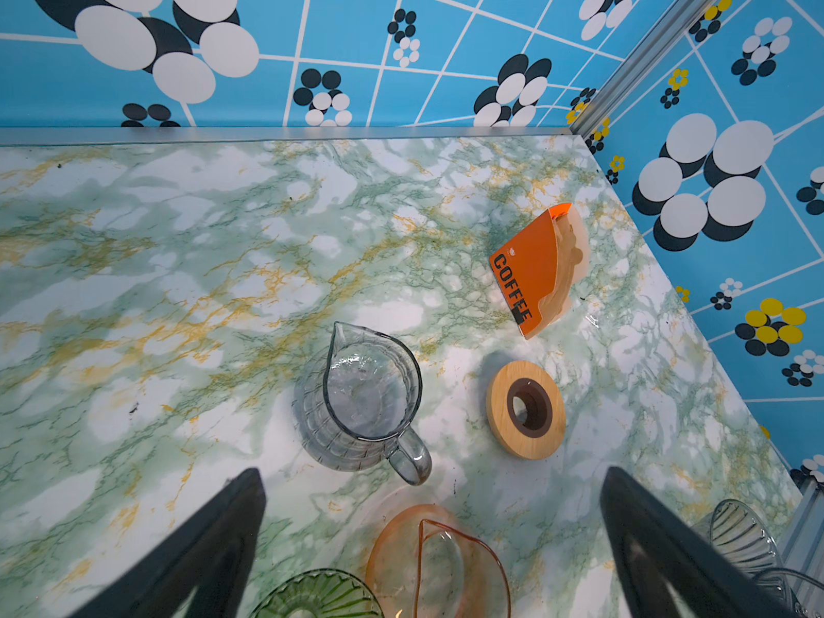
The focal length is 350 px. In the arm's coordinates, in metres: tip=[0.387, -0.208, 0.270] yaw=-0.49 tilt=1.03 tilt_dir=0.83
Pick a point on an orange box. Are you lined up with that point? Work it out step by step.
Orange box: pixel (541, 262)
Going straight down, the gripper lands at: (312, 493)
Gap right in the image ≈ 0.218 m
Gap up in the image ≈ 0.224 m
Image right, in the arm's axes = (cos(yaw), sin(yaw)) = (cos(-0.49), sin(-0.49)) = (0.882, -0.471)
Image up, in the arm's axes = (-sin(yaw), cos(yaw)) = (0.471, 0.882)
Move = gap right * image right + gap up * image up = 0.218 * (0.882, -0.471) + 0.224 * (0.471, 0.882) = (0.298, 0.095) m
Goal = tip + move = (0.387, -0.208) + (0.298, 0.095) = (0.685, -0.113) m
Distance to move = sqrt(0.298^2 + 0.095^2) = 0.313 m
Lined up (within 0.02 m)? 0.313 >= 0.02, so no
